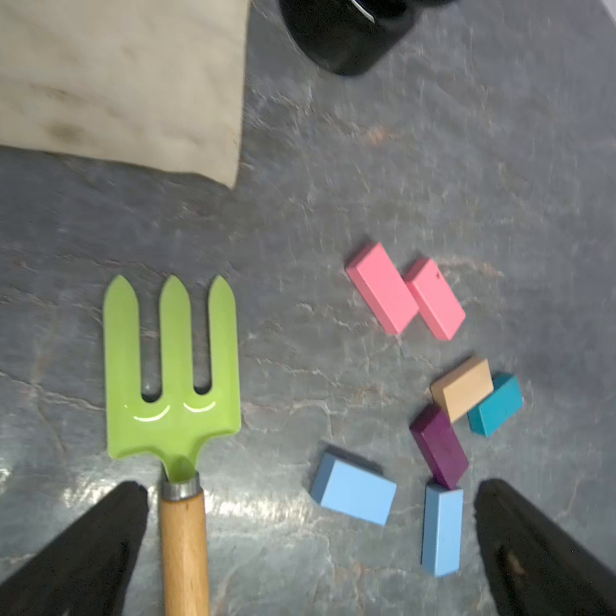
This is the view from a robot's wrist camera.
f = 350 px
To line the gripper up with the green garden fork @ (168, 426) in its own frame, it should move 74 millimeters to the left and 54 millimeters down.
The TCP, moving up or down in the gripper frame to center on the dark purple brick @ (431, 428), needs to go 119 millimeters down.
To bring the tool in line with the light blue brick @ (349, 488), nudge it right.
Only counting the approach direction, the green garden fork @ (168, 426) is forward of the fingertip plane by 78 millimeters.
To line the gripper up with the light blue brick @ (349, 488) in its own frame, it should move 32 millimeters to the right and 123 millimeters down.
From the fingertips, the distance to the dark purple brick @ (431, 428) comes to 211 millimeters.
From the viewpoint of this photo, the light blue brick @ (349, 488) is 235 millimeters away.
